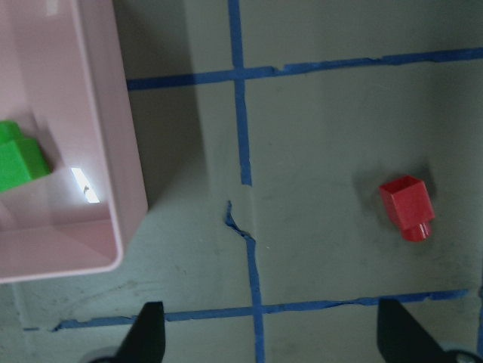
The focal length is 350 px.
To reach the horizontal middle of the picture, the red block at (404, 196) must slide left.
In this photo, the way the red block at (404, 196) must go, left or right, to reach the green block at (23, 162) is left.
